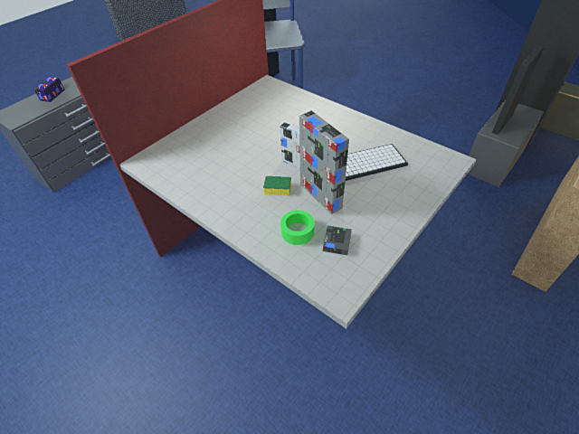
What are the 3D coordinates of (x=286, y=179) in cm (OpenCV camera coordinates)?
(-1.1, -13.4, 138.7)

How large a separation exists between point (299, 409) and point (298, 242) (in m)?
0.702

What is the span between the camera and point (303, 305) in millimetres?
1780

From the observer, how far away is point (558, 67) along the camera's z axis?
6.751ft

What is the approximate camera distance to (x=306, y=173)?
4.391 ft

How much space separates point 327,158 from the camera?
46.12 inches

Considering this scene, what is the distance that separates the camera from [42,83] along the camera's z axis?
215.4 cm

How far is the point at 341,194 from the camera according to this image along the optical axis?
1277 mm

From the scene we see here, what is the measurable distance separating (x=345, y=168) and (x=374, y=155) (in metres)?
0.351

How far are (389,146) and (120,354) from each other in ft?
4.619

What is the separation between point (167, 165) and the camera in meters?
1.520

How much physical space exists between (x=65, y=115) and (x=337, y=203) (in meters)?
1.745

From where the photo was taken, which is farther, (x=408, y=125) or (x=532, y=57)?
(x=408, y=125)

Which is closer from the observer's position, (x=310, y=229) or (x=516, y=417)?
(x=310, y=229)

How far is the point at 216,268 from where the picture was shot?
1928 mm

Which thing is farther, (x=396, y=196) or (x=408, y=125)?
(x=408, y=125)

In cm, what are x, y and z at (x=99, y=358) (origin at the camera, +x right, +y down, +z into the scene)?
(-80.5, 59.8, 164.5)
